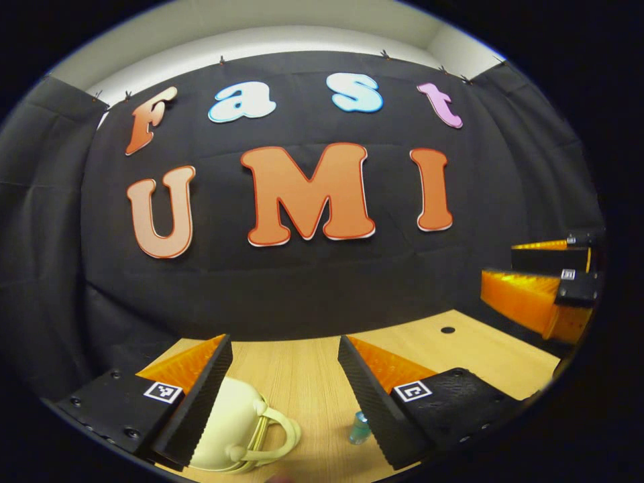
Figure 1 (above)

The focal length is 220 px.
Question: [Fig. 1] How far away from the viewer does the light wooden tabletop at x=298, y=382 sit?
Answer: 46.4 cm.

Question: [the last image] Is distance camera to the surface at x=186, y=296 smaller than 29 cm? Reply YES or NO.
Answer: NO.

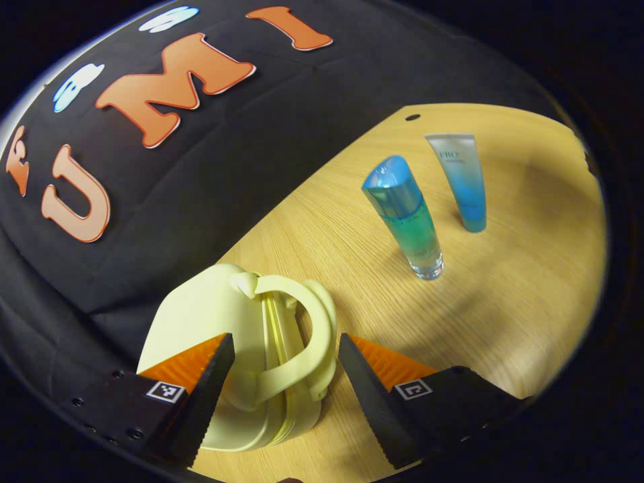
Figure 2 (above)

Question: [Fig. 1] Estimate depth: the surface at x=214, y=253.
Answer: 60.2 cm.

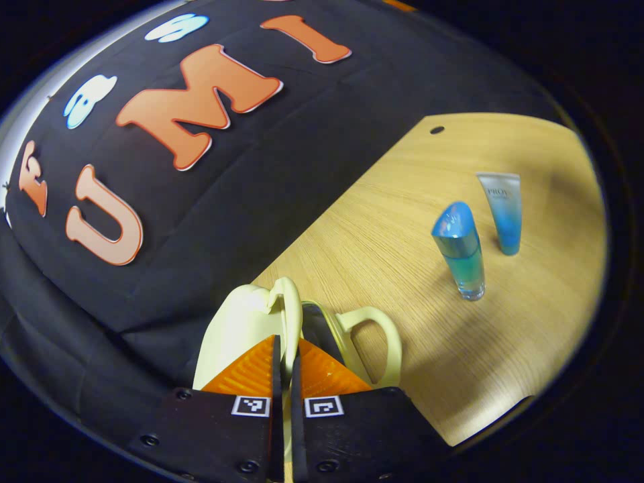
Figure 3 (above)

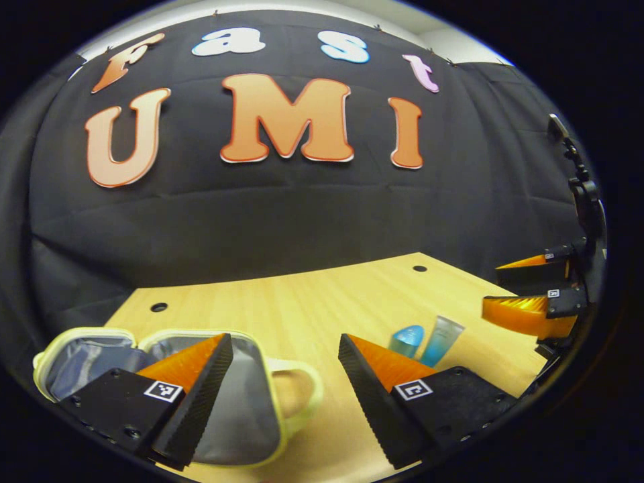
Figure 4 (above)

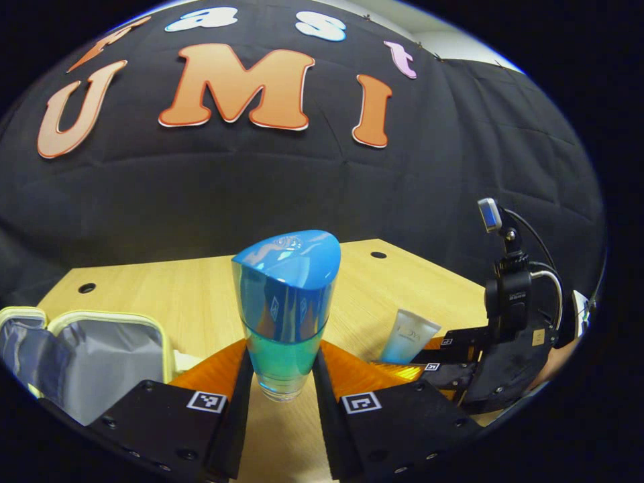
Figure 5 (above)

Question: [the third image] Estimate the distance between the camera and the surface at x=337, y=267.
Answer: 48.8 cm.

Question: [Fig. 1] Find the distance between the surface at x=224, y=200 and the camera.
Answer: 58.5 cm.

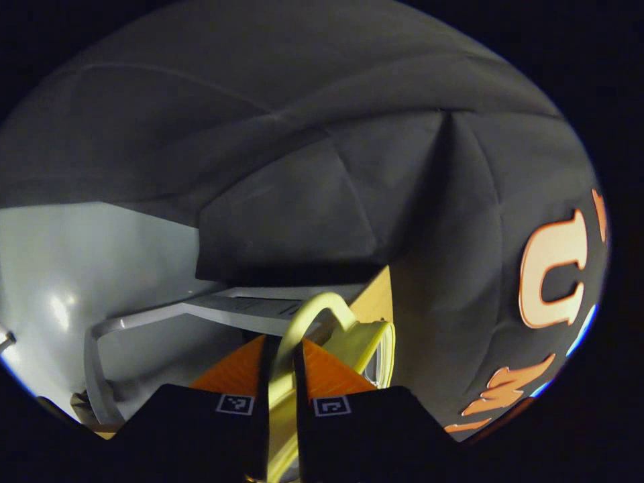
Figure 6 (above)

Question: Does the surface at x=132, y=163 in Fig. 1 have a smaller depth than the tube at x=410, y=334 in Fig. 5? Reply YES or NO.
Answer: NO.

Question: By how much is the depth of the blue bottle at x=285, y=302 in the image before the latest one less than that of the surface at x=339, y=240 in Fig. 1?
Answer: 59.1 cm.

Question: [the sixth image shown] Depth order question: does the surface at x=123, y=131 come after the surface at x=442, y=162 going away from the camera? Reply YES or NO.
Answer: NO.

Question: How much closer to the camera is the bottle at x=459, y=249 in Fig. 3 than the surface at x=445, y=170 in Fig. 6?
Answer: 29.6 cm.

